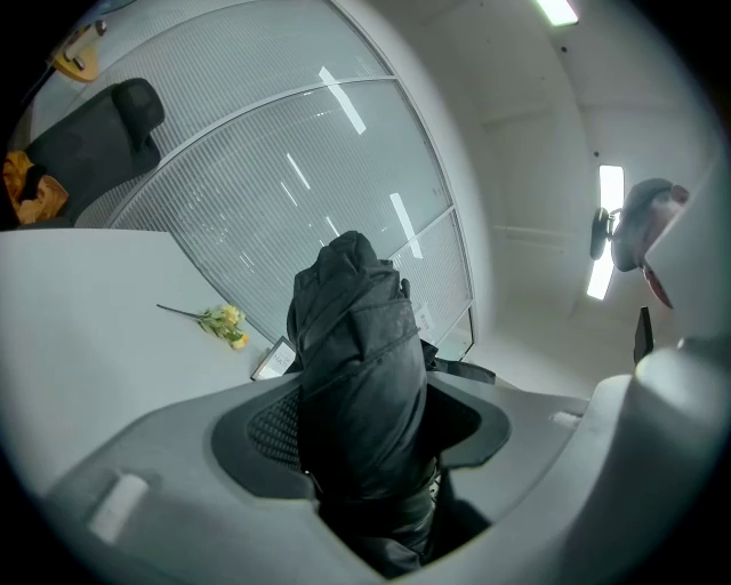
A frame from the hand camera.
Depth reading at the spot at pixel (278, 194)? Report lengths in cm. A rough figure will do. Write numbers in words. seventy centimetres
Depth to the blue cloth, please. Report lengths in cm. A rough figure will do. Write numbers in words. no blue cloth in view
umbrella visible? (Y/N) Y
what is distance between the spot at pixel (463, 231) and the spot at pixel (504, 200)
Report lengths in cm. A rough figure will do. Write numbers in words. eighty-two centimetres
